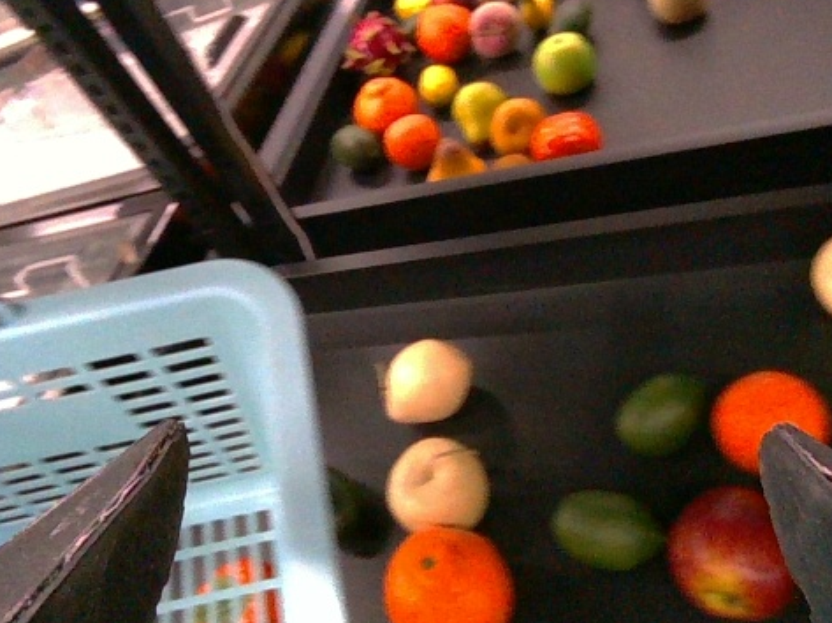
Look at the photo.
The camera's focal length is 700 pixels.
the red apple approach depth from the jaw tips:
234 millimeters.
gripper lateral delta to the red apple:
198 millimeters right.
